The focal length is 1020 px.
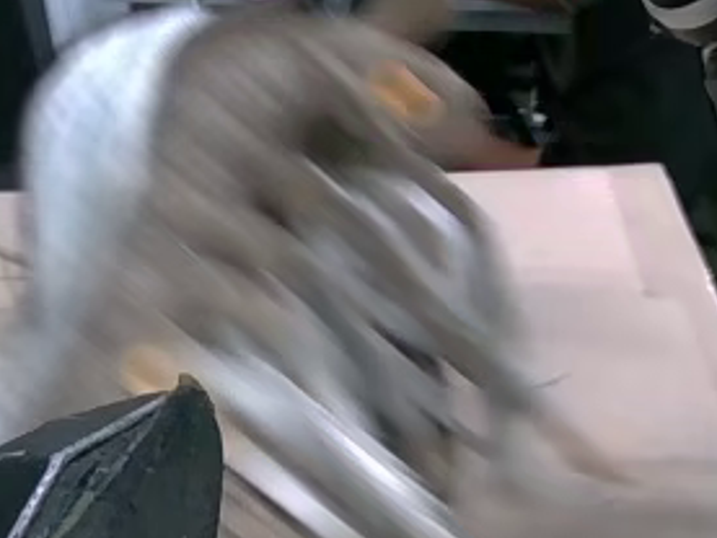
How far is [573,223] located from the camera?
2.302 ft

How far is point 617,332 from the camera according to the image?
56.7 cm

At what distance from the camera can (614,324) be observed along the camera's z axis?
573 millimetres

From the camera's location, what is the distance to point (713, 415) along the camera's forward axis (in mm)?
487

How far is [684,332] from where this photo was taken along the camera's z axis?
56.0cm

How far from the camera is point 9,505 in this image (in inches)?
2.77

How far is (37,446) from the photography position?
0.079 meters
